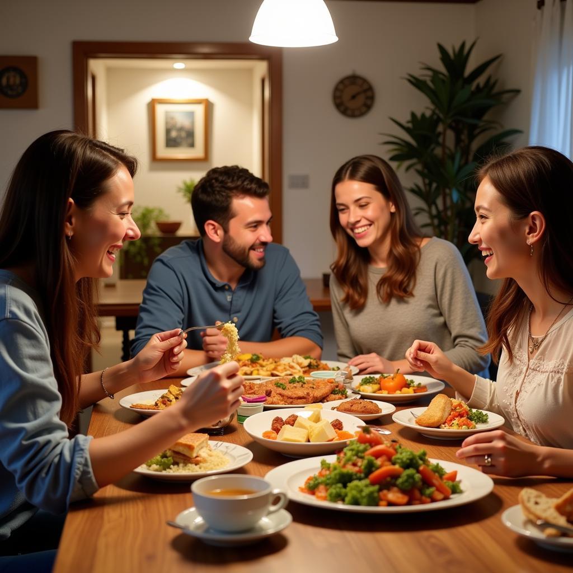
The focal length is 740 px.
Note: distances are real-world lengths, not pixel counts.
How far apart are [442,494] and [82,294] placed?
1.11 metres

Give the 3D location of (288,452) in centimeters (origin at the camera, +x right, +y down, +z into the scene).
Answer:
(0, 36, 161)

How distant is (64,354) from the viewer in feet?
5.28

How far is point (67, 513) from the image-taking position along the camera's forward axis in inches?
51.4

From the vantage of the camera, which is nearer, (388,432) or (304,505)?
(304,505)

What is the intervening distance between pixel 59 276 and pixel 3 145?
4.52m

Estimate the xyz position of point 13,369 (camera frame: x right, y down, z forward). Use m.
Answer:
(-0.49, 0.15, 1.34)

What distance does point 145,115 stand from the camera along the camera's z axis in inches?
362

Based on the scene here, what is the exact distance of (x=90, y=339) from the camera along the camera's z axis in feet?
6.45

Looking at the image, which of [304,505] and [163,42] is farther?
[163,42]

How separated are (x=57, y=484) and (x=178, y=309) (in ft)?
5.37

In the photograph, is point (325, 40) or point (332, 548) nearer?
point (332, 548)

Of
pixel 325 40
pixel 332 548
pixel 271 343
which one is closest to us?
pixel 332 548

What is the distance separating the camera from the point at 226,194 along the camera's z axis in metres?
3.14

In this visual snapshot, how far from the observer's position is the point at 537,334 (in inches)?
77.2

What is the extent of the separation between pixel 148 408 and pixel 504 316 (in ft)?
3.33

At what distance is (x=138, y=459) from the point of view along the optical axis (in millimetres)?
1382

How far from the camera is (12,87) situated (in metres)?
5.55

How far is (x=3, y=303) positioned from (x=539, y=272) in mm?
1313

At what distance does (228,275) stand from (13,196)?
63.2 inches

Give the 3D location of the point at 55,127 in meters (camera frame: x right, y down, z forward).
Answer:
(-1.78, -1.23, 5.72)

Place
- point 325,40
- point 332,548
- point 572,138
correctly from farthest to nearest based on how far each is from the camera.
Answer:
point 572,138, point 325,40, point 332,548

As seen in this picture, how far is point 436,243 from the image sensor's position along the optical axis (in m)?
3.02
